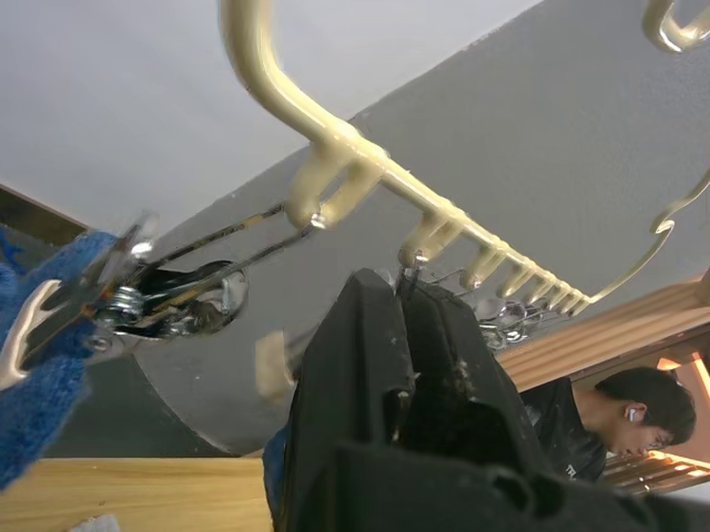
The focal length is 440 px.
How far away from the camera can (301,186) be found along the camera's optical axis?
3.54 inches

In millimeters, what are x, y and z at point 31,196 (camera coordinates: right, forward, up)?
(-657, 865, 141)

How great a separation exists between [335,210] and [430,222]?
0.02m

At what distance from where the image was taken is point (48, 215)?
91.2cm

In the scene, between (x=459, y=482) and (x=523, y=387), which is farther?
(x=523, y=387)

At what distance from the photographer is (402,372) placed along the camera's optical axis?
0.211ft

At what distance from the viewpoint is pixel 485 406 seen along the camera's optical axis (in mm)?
63

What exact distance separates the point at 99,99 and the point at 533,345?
2.677ft

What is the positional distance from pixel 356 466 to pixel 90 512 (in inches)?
10.37

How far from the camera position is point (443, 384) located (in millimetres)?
67

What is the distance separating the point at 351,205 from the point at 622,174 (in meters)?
0.73

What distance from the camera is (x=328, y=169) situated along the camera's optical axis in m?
0.09

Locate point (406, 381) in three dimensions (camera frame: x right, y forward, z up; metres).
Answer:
(0.007, 0.064, -0.017)

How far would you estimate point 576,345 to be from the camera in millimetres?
456

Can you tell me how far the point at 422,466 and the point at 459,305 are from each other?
0.04m

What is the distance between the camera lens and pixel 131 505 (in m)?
0.25

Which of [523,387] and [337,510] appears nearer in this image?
[337,510]

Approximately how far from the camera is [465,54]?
0.86 metres

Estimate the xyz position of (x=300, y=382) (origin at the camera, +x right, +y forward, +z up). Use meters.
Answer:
(-0.010, 0.074, -0.020)

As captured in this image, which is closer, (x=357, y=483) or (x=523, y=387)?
(x=357, y=483)

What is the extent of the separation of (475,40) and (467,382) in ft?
3.13
